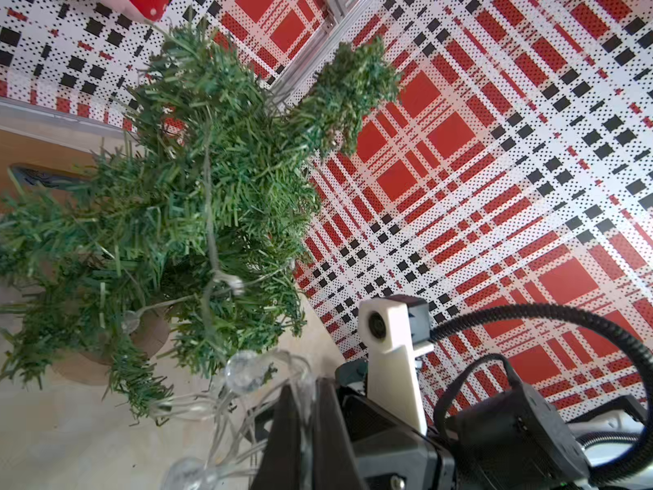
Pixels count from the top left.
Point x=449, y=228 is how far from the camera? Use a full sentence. Looking through the camera, point x=449, y=228 is about 651 mm away.
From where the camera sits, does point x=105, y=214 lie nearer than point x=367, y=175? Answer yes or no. Yes
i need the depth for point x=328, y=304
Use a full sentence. Measured from the camera, point x=328, y=304 is 776 mm away.
